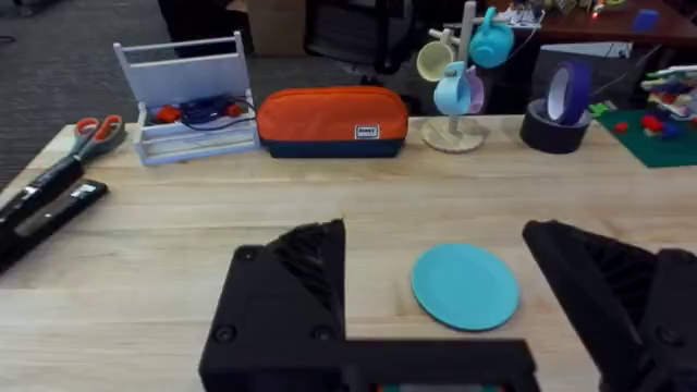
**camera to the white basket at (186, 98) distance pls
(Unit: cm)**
Maybe 68.3 cm.

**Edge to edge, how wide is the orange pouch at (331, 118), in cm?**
That'd be about 10.6 cm.

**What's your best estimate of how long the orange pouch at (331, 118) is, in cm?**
Roughly 23.2 cm at its longest.

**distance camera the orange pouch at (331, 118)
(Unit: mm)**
595 mm, roughly.

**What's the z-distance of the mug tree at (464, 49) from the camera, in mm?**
Depth: 564 mm.

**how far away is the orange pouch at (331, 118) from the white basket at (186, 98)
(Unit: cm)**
I'd say 27.3 cm.

